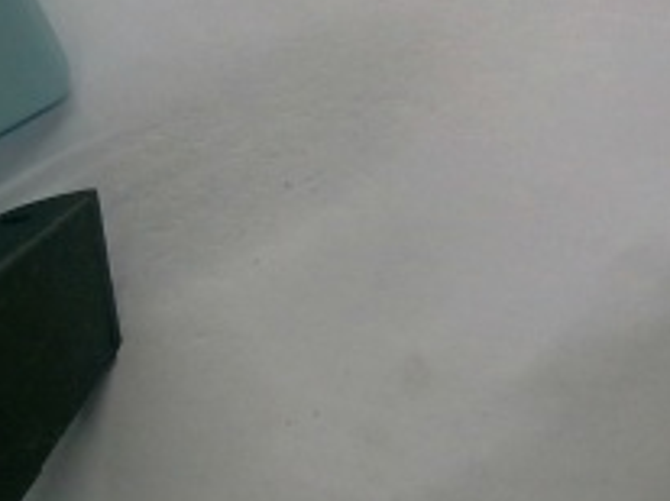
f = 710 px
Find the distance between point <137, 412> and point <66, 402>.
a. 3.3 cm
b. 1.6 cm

b. 1.6 cm

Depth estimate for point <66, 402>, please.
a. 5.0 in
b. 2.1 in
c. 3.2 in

c. 3.2 in

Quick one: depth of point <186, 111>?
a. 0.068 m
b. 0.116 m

b. 0.116 m

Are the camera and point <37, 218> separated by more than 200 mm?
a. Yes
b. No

b. No

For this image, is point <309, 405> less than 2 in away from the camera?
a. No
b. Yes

a. No

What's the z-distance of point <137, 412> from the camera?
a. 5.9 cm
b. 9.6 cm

b. 9.6 cm

